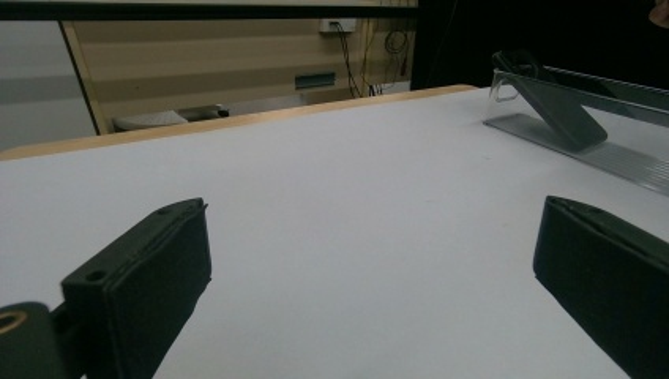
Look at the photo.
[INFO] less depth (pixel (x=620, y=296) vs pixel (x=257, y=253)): Pixel (x=620, y=296).
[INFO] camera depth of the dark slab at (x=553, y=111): 38.9 centimeters.
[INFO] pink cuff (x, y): Pink cuff not found.
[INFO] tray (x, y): (x=600, y=149)
